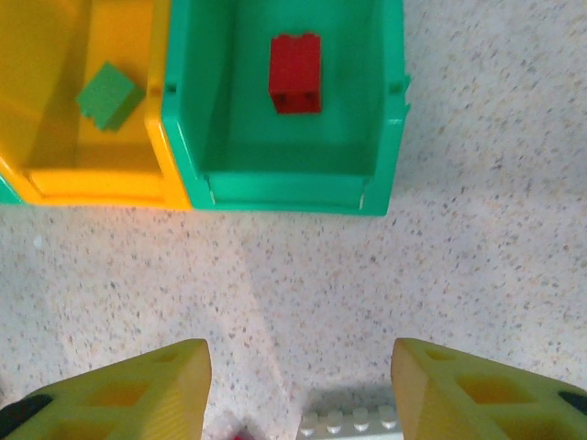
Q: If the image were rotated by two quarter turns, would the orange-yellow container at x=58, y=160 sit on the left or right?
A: right
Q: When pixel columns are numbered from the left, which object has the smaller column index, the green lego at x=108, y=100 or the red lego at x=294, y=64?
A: the green lego
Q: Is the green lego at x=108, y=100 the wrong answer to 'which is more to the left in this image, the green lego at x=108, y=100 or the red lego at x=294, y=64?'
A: no
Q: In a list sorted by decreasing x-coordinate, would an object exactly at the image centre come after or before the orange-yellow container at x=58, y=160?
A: before
